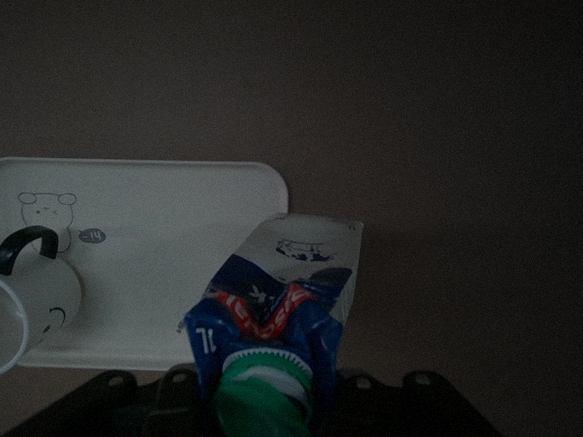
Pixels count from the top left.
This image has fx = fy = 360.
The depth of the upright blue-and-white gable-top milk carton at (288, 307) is 11.7 cm.
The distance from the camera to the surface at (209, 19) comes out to 34.5 cm.
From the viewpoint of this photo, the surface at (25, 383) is 40.3 cm away.
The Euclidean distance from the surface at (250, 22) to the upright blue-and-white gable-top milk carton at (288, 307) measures 31.6 cm.
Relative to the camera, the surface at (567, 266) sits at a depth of 37.3 cm.
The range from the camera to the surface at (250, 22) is 34.5 cm.
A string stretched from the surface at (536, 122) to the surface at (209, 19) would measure 33.5 cm.
